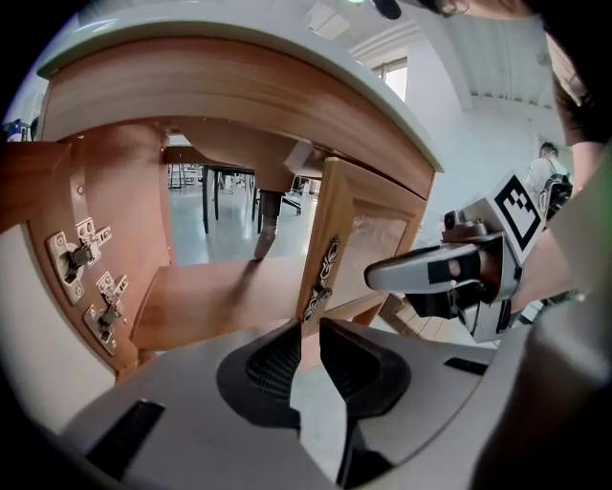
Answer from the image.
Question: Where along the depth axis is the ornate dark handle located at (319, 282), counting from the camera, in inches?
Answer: About 7.4 in from the camera.

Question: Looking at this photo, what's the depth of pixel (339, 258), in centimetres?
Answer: It's roughly 19.1 cm from the lens.

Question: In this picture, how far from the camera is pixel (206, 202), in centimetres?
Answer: I'd estimate 71.1 cm.

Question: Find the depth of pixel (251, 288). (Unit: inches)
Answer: It's 11.9 in away.

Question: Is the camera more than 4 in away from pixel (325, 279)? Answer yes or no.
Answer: Yes

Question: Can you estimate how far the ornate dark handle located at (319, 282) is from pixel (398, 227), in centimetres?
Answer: It's about 18.9 cm.

